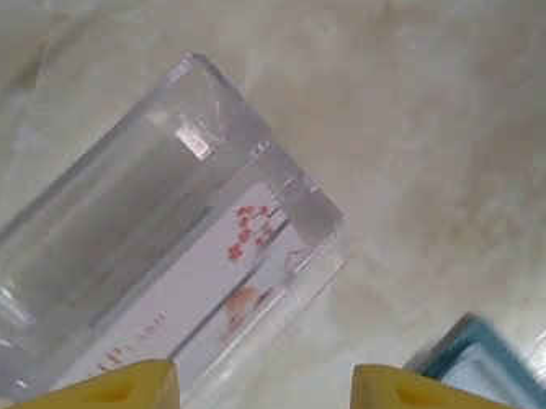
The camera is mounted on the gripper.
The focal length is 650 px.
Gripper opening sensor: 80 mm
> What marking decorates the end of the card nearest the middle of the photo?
It has a sprig of small red flowers printed on it.
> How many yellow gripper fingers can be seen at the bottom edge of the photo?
Two yellow gripper fingers can be seen.
> Depth reading at the pale card at pixel (x=198, y=287)? Give it in millimetres. No need to be exact.
It's about 200 mm away.
> to reach the pale card at pixel (x=198, y=287) do the jaws go right?
No
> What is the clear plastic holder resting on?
A marbled surface
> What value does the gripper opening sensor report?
The gripper opening sensor reports 80 mm.
